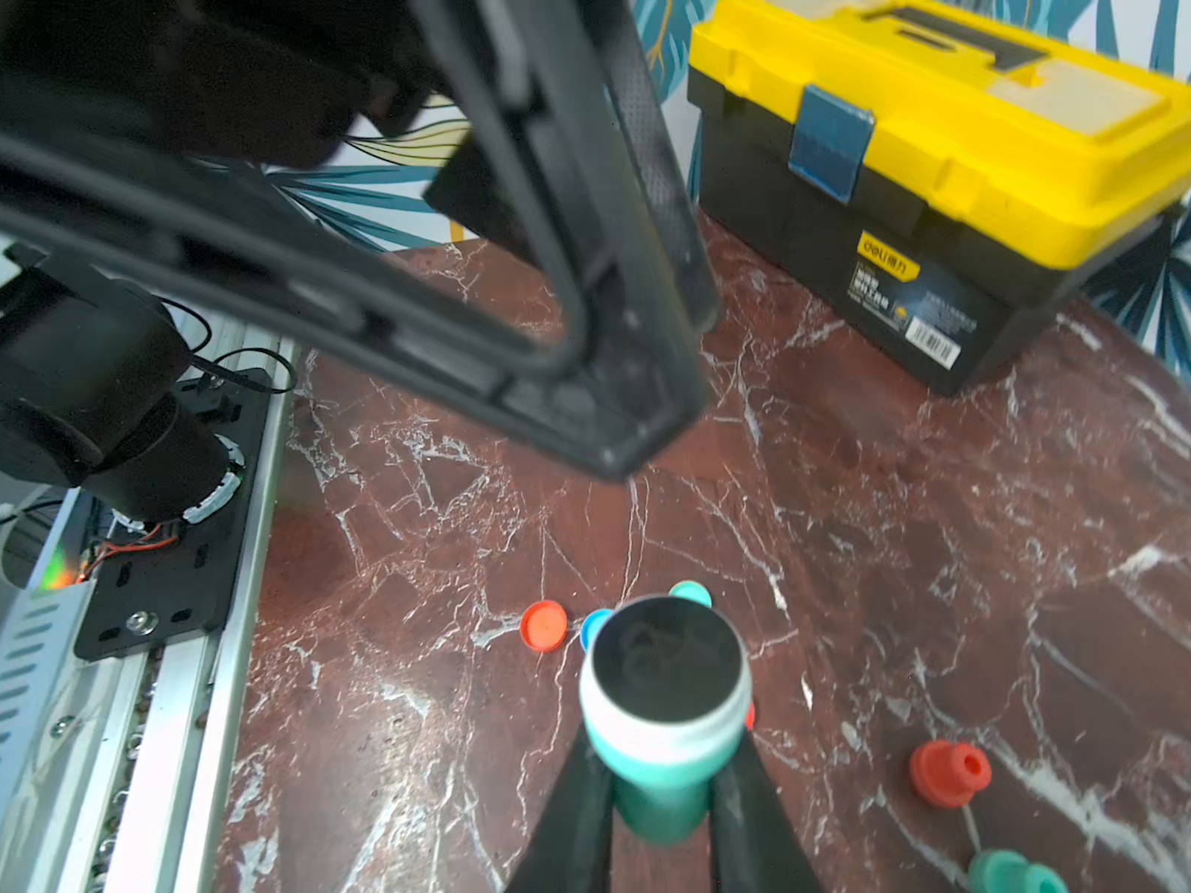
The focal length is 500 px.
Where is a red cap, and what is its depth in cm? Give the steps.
Location: (950, 770)
Endpoints: (909, 774), (991, 774)
Apparent size = 991 − 909 = 82 px
True size ≈ 3.7 cm
Distance = focal length × true size / apparent size = 500 × 3.7 / 82 = 22.6 cm
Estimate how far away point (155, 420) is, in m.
0.285
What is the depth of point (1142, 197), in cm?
28.4
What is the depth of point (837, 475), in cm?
36.1
